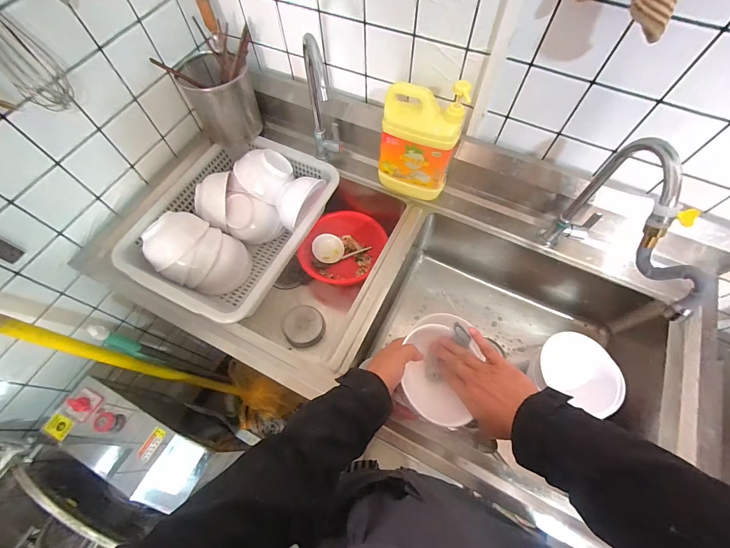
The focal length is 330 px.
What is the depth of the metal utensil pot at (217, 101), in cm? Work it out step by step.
Endpoints: (196, 54), (249, 145)
True size ≈ 25.9 cm
Apparent size = √((249 - 196)² + (145 - 54)²) = 105 px
Distance from the camera = focal length × true size / apparent size = 330 × 25.9 / 105 = 81.4 cm
